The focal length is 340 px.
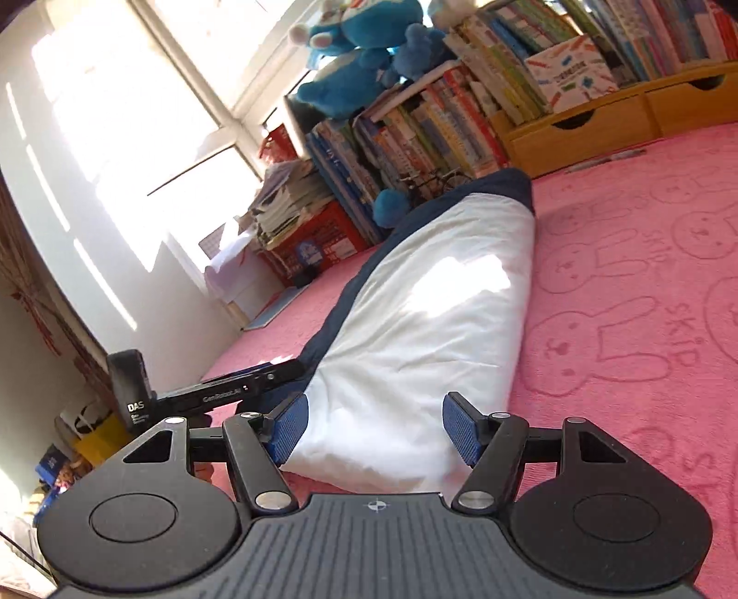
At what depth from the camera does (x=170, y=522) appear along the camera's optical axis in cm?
4.2

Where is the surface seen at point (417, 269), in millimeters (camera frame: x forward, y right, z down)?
(283, 33, -39)

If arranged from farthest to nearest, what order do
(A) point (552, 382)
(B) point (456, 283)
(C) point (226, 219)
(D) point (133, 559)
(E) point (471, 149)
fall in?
1. (C) point (226, 219)
2. (E) point (471, 149)
3. (B) point (456, 283)
4. (A) point (552, 382)
5. (D) point (133, 559)

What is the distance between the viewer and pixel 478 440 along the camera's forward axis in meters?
0.093

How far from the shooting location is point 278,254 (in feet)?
2.903

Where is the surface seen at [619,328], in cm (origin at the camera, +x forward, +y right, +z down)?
(18.2, 15.5, 0.7)

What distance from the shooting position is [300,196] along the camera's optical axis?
695 mm

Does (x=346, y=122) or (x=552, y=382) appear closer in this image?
(x=552, y=382)

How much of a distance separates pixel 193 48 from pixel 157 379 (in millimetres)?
1097

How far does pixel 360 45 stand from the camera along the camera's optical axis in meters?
0.491

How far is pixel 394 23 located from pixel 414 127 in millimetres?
209

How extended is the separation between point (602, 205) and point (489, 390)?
0.278m

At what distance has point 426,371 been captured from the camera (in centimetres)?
20.0

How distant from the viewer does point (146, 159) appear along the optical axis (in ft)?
2.512

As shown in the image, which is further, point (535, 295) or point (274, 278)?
point (274, 278)

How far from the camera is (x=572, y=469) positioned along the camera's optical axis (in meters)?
0.060

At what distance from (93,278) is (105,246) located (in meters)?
0.091

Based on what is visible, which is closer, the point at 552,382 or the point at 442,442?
the point at 442,442

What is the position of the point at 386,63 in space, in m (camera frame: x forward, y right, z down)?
(0.512, 0.018, -0.468)

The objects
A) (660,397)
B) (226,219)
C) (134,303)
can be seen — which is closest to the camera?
(660,397)

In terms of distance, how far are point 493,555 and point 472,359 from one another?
0.507ft

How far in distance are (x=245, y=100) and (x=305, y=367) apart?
0.964 meters

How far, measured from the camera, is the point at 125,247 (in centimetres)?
70.8
